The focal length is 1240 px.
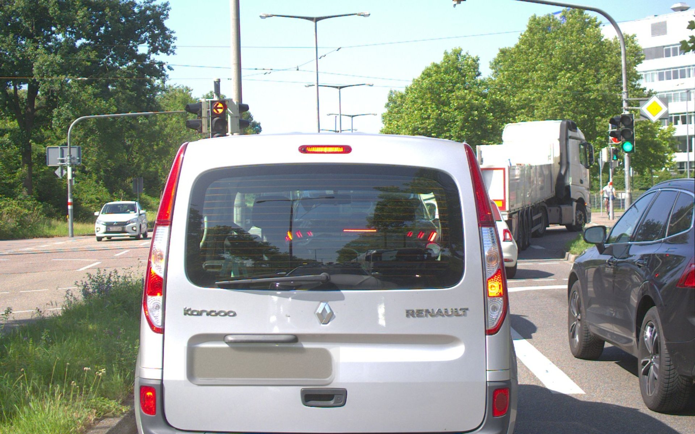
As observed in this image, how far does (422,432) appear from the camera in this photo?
5313mm

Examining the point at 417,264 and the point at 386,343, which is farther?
the point at 417,264

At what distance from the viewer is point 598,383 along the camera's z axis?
398 inches

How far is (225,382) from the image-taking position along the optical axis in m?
5.59

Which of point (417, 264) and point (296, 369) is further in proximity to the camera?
point (417, 264)

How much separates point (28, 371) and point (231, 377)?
3754mm

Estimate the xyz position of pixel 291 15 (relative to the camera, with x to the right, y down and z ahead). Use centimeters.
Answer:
(-260, -942, 5972)

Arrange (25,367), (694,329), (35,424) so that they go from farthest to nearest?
(25,367)
(694,329)
(35,424)

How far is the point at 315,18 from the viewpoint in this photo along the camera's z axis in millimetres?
59825

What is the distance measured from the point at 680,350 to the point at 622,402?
1.33m

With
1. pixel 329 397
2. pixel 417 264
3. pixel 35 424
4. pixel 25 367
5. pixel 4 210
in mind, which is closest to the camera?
pixel 329 397

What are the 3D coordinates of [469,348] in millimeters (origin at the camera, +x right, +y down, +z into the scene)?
(540, 586, 5377)

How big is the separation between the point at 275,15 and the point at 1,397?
175 feet

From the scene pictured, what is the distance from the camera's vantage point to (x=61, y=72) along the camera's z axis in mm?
67247

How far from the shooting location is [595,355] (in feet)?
36.2

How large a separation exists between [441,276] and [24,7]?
2563 inches

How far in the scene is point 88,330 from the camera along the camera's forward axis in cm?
1140

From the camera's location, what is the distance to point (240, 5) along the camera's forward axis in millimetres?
23847

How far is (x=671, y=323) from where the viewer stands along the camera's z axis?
8.24m

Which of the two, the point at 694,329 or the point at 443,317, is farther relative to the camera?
the point at 694,329

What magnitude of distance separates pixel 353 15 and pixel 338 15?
75cm

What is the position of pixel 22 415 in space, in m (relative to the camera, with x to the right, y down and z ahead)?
(-1.83, 1.14, 7.05)

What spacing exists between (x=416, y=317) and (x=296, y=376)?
572 mm
